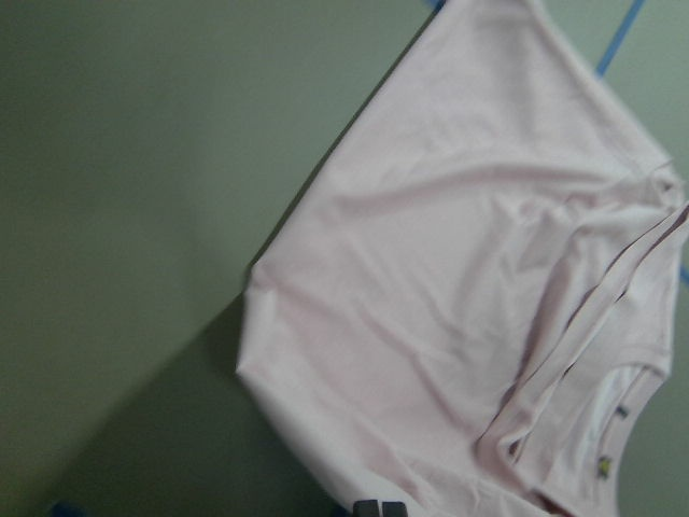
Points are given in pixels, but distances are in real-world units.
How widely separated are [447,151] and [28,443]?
0.322 metres

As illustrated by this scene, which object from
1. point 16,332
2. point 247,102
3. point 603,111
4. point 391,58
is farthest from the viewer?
point 603,111

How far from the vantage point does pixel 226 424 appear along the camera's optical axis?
0.311 metres

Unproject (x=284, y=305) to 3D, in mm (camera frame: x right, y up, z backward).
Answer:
(-39, -28, -323)

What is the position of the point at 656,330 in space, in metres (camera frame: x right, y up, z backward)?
(0.283, -0.063, -0.455)

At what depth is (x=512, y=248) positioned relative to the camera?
38.7cm

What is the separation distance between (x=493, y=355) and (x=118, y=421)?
0.858 feet

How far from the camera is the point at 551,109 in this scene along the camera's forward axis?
0.404m

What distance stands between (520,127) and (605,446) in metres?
0.282

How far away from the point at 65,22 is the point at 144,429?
23.6 cm

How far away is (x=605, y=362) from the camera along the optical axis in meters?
0.430

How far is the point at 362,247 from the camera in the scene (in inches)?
13.51

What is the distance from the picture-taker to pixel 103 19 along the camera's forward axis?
285mm

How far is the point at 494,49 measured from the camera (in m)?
0.384

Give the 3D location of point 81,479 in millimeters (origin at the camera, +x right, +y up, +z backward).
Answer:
(-148, -123, -280)

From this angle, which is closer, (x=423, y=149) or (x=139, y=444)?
(x=139, y=444)

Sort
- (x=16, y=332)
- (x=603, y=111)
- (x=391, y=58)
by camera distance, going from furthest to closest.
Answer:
(x=603, y=111) → (x=391, y=58) → (x=16, y=332)

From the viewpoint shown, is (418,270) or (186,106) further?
(418,270)

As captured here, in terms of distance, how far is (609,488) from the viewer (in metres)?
0.434

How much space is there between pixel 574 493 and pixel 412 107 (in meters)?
0.343

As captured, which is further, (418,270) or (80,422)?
(418,270)

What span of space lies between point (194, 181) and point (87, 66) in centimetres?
8.5

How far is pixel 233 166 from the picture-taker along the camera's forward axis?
12.34 inches
